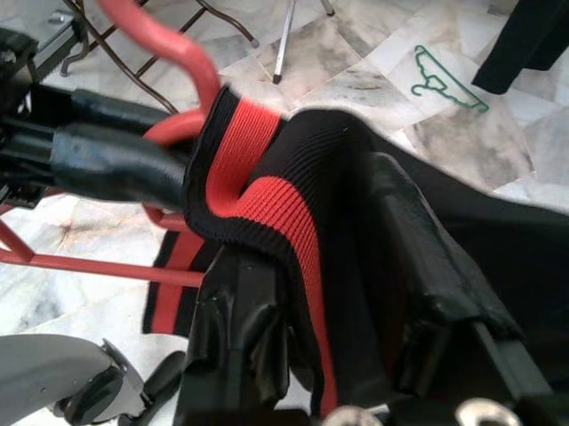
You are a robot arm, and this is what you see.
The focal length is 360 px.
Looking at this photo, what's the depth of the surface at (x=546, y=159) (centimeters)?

101.2 centimeters.

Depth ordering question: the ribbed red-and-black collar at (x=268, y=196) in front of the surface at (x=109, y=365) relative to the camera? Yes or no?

Yes.

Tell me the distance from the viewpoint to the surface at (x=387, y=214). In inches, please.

2.6 inches.

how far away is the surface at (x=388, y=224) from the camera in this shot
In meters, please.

0.066 meters.

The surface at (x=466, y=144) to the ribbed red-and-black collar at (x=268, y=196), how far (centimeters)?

114.0 centimeters.

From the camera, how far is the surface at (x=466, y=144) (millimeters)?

1055 millimeters.

